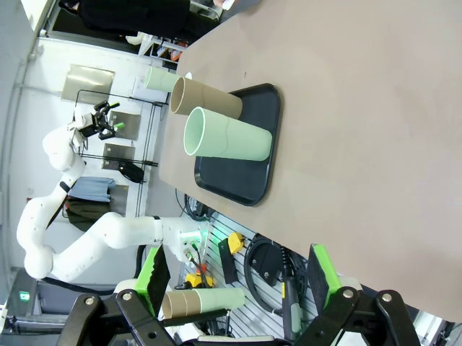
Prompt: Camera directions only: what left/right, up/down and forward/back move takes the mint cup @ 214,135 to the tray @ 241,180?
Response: right: 2.0 inches; down: 3.0 inches; forward: 6.4 inches

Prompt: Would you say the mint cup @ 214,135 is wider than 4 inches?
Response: no

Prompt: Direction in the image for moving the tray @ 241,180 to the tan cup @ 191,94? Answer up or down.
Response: up

